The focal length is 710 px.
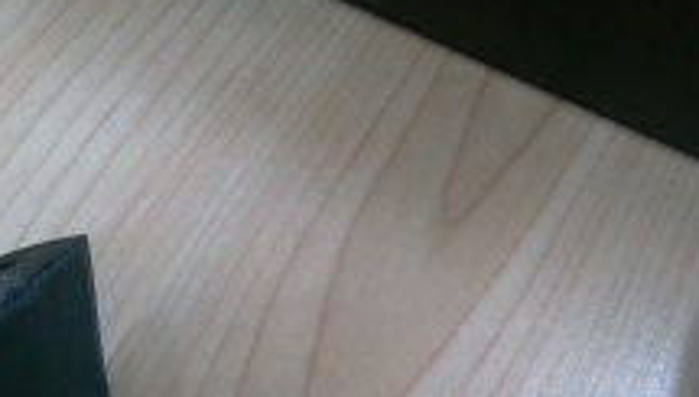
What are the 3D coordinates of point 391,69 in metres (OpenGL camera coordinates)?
(0.007, 0.021, -0.120)

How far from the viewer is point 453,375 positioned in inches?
3.74

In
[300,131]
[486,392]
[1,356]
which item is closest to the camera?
[1,356]

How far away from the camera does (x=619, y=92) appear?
10.8 centimetres

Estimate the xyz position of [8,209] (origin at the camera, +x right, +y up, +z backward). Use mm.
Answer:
(-52, -2, -109)

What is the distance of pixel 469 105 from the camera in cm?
11.7

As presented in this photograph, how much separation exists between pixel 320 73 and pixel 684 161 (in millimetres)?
61

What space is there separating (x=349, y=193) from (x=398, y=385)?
0.03 meters

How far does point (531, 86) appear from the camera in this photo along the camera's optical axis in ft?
0.39

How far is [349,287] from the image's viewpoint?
0.10 metres

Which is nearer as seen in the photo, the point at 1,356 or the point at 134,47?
the point at 1,356

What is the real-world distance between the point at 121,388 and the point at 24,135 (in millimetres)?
47

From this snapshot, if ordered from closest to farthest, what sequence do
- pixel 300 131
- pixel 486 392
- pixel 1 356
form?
1. pixel 1 356
2. pixel 486 392
3. pixel 300 131

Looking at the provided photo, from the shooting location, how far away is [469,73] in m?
0.12

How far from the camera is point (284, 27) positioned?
126 mm

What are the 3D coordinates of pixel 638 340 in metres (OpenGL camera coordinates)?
(0.041, -0.020, -0.097)

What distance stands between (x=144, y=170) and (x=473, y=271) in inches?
2.09

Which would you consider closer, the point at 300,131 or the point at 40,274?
the point at 40,274

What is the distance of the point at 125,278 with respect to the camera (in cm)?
10.3

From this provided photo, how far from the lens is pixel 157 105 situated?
11.8 cm

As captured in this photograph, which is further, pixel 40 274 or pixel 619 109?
pixel 619 109

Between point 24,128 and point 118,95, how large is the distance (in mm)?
16

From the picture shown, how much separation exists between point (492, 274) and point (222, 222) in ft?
0.13
